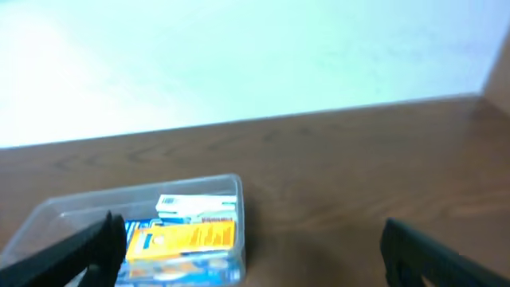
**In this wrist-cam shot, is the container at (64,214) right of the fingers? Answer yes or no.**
no

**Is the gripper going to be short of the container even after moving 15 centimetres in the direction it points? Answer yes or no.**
yes

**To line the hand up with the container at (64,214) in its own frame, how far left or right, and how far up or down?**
left: 30.2 centimetres / down: 20.4 centimetres

